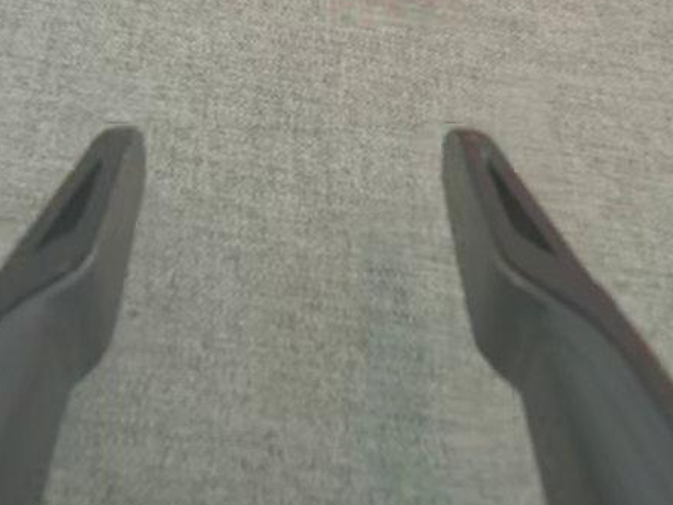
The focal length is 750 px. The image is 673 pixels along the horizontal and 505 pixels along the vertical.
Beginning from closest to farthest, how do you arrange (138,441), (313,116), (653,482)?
1. (653,482)
2. (138,441)
3. (313,116)

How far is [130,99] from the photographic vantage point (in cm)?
12.2

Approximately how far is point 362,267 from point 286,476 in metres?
0.033

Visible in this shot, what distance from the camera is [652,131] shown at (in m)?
0.146

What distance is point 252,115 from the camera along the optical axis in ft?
0.415

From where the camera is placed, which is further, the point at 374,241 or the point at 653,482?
the point at 374,241

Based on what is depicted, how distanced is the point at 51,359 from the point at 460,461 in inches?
2.63

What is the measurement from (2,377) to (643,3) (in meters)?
0.145

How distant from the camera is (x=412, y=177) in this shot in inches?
5.14

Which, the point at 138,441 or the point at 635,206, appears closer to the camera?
the point at 138,441

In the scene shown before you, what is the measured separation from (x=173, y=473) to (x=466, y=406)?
4.5cm

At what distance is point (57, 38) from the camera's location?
0.399ft

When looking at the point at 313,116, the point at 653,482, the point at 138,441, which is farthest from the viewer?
the point at 313,116

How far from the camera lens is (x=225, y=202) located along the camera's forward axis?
0.121 meters

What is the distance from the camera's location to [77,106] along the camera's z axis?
11.9 cm

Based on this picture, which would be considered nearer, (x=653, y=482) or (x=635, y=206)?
(x=653, y=482)

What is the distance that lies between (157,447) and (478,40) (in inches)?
3.68

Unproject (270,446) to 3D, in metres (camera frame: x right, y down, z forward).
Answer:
(-0.010, 0.028, 0.114)

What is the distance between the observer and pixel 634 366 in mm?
73

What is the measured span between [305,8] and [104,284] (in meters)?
0.075

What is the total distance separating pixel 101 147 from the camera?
0.095 metres

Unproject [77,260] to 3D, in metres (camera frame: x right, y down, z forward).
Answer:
(-0.028, 0.001, 0.081)

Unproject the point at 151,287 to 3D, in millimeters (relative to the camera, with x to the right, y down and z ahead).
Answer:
(-28, 5, 114)
